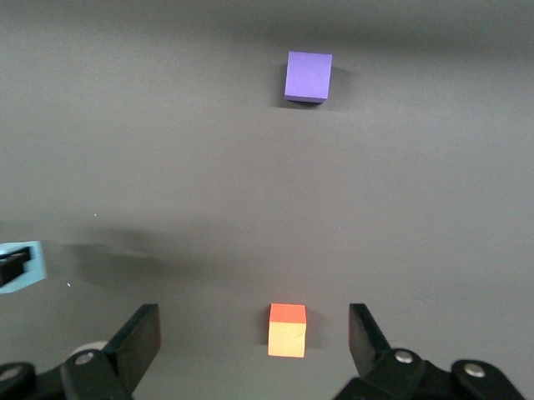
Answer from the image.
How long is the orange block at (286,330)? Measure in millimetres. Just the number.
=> 87
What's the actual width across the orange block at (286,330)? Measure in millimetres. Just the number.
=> 62
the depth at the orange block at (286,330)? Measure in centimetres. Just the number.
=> 53.4
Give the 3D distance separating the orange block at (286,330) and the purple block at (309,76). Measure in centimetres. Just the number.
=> 40.1
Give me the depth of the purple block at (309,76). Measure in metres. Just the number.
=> 0.461
